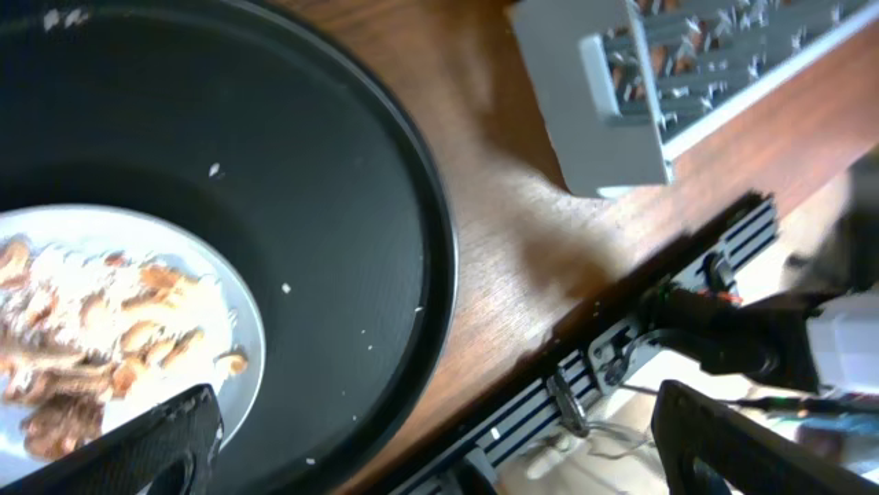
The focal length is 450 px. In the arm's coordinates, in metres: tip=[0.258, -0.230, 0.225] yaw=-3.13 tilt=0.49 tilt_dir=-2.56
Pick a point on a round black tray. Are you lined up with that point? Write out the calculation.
Round black tray: at (190, 114)
Going straight down, the gripper lands at: (299, 234)
Gap right in the picture ≈ -0.059 m
Gap up in the picture ≈ 0.076 m
Picture right, in the arm's axes = (cos(yaw), sin(yaw)) = (cos(-3.13), sin(-3.13)) = (-1.000, -0.012)
Picture up, in the arm's axes = (-sin(yaw), cos(yaw)) = (0.012, -1.000)
Move = gap right × picture right + gap up × picture up = -0.059 × (-1.000, -0.012) + 0.076 × (0.012, -1.000) = (0.060, -0.075) m
New position = tip + move = (0.258, -0.230) + (0.060, -0.075) = (0.318, -0.305) m
Distance to move = √(0.060² + (-0.075)²) = 0.096 m
Lined up (within 0.02 m)? 0.096 ≥ 0.02, so no
